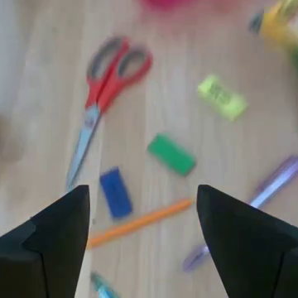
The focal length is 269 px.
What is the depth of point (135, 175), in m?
0.267
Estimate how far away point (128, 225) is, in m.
0.248
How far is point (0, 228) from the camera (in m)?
0.306
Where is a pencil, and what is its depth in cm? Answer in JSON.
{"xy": [139, 222], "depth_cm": 24.5}
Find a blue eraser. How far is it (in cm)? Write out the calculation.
Position in the image: (116, 192)
Endpoints: (107, 170), (123, 217)
Size in pixels = sqrt((123 - 107)^2 + (217 - 170)^2) = 50 px
Actual size ≈ 4.9 cm
Depth = focal length * actual size / size in pixels = 269 * 4.9 / 50 = 26.4 cm
